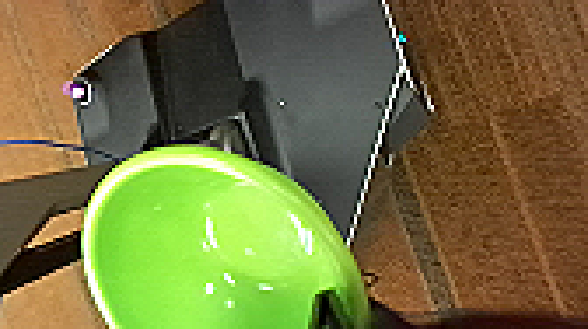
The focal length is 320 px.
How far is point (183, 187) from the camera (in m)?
0.158
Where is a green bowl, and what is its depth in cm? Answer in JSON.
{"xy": [211, 236], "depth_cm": 16.0}
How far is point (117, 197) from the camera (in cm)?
13.7
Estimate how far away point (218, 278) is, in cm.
16.3
